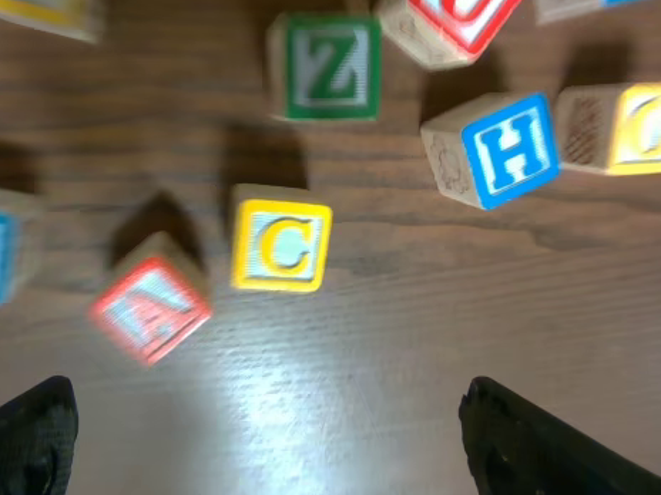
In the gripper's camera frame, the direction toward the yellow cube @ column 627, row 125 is up.
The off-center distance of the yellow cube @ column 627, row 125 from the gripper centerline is 12.4 centimeters to the right.
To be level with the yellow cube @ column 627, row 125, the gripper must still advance 8.7 centimeters.
